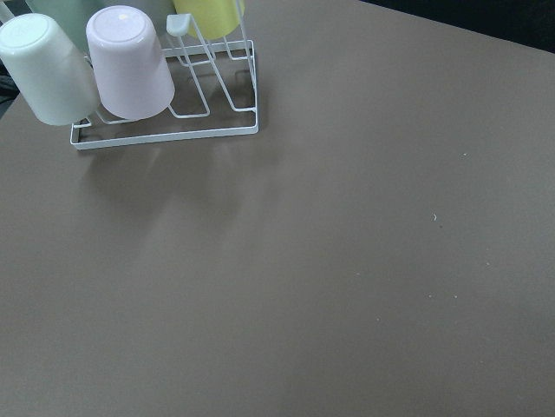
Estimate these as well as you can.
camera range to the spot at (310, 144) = 48 cm
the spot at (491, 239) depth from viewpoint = 42 cm
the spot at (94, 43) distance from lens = 35 cm
